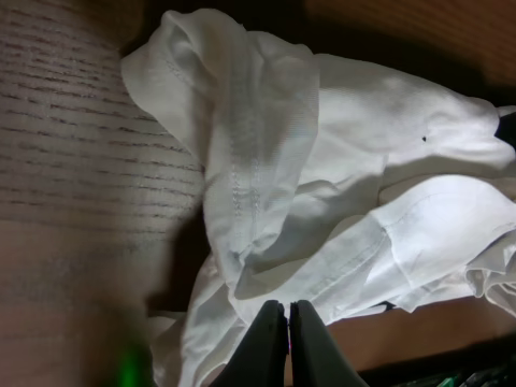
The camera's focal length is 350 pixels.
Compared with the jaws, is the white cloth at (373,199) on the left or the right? Right.
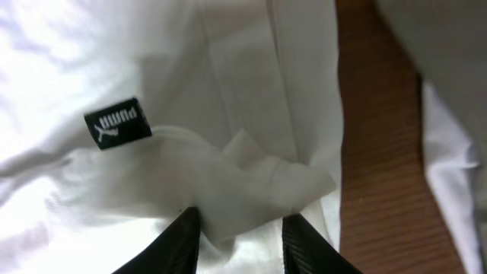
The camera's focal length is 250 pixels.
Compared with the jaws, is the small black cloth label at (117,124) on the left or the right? Left.
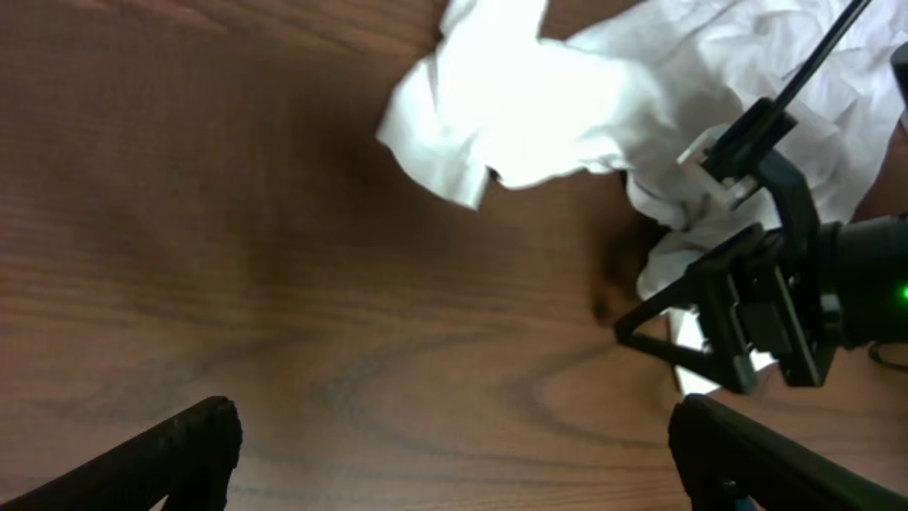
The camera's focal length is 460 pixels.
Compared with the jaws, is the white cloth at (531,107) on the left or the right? Right.
